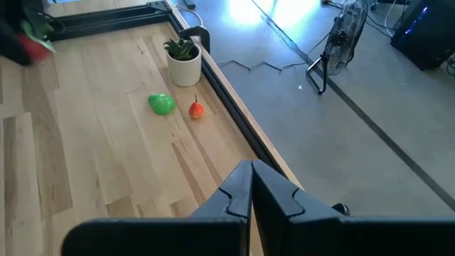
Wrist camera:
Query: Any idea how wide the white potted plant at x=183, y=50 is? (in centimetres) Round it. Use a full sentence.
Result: The white potted plant at x=183, y=50 has a width of 7 cm.
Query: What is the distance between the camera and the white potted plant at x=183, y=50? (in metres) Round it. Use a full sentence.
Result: The camera sees the white potted plant at x=183, y=50 at a depth of 0.49 m.
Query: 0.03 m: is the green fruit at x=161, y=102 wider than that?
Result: yes
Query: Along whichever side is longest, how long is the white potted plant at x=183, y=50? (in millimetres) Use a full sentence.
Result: The true length of the white potted plant at x=183, y=50, not its pixel size, is 102 mm.
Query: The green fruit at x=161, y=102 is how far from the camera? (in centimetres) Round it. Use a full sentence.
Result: The green fruit at x=161, y=102 appears at a camera distance of 48 cm.
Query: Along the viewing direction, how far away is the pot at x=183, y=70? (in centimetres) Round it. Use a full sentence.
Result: From the lens, the pot at x=183, y=70 is about 50 cm away.
